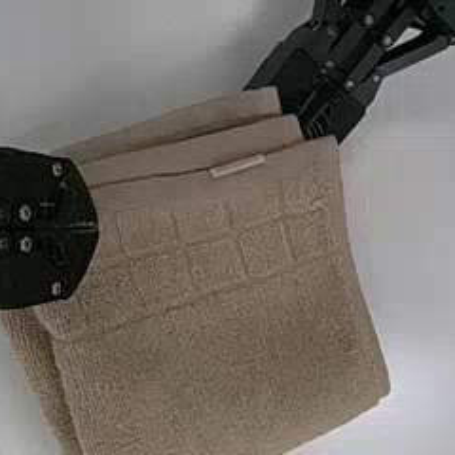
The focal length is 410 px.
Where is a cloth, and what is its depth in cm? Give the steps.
Position in the image: (205, 355)
Edge pixels: (5, 329), (350, 254)
Apparent size = √((350 − 5)² + (329 − 254)²) = 353 px
Actual size ≈ 19.4 cm
Depth = focal length × actual size / apparent size = 410 × 19.4 / 353 = 22.5 cm
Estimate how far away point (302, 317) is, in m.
0.239
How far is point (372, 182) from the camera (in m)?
0.291
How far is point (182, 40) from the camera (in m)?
0.237
